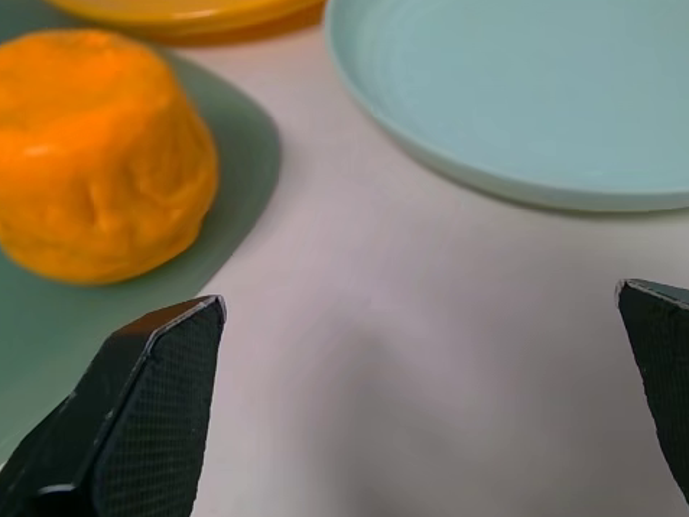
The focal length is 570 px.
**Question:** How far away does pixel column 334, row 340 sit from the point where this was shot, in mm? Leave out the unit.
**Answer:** 155

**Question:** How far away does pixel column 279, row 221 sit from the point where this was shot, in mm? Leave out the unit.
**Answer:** 185

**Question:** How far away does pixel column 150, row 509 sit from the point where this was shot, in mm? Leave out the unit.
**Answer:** 68

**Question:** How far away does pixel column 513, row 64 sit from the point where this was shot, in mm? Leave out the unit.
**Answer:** 216

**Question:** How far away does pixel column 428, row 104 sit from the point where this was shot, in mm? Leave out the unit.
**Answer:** 207

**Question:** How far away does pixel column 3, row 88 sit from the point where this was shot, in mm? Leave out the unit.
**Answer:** 147

